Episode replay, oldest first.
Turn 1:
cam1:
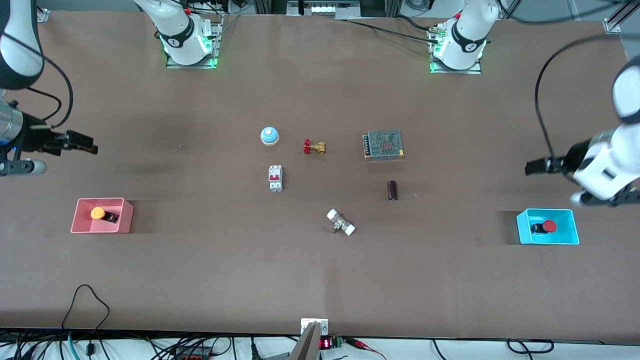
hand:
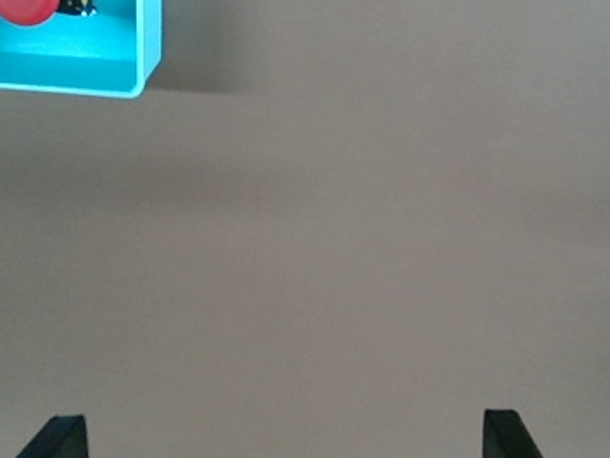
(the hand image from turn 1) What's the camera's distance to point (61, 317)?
0.504 m.
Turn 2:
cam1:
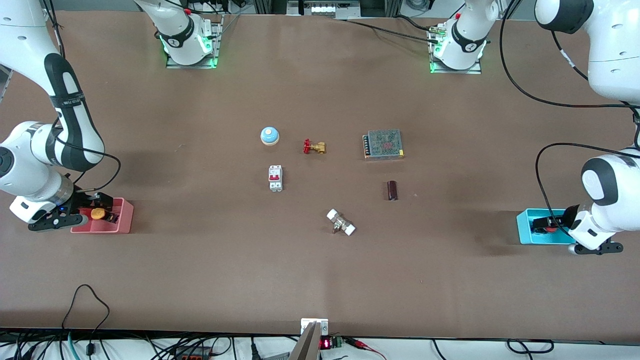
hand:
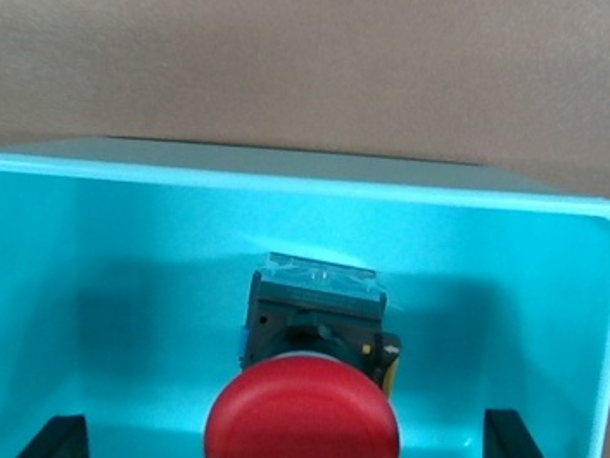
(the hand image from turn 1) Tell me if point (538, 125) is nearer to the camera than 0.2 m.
Nope.
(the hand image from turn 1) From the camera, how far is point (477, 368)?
0.508 m.
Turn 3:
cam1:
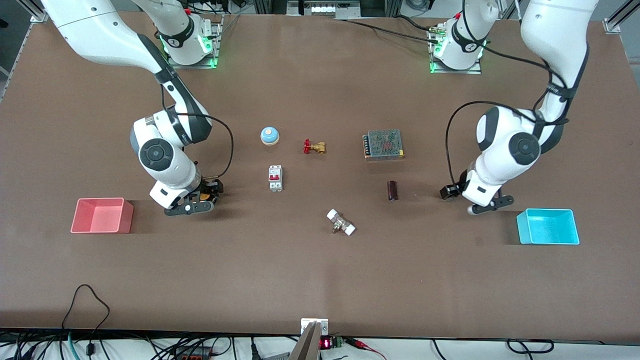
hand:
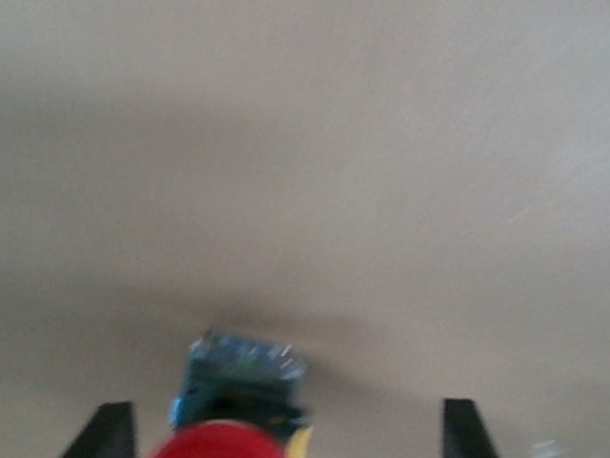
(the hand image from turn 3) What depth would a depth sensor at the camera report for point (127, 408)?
0.157 m.
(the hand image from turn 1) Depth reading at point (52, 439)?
0.142 m.
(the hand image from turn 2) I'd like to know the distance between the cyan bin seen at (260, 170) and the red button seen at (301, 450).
0.054 m.
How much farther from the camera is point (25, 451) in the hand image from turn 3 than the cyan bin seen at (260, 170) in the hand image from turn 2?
0.100 m.
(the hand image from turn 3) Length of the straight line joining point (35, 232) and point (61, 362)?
0.044 m.
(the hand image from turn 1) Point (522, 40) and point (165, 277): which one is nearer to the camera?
Point (522, 40).
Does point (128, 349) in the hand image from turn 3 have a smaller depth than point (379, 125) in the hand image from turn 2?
Nope.
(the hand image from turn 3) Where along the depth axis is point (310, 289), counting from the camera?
0.225 m.
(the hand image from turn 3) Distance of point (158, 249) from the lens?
0.221 m.
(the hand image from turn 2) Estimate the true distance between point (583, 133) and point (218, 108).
0.105 m.
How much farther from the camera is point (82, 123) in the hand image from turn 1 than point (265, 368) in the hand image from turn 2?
0.321 m.
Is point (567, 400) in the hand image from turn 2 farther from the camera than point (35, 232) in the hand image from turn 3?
Nope.
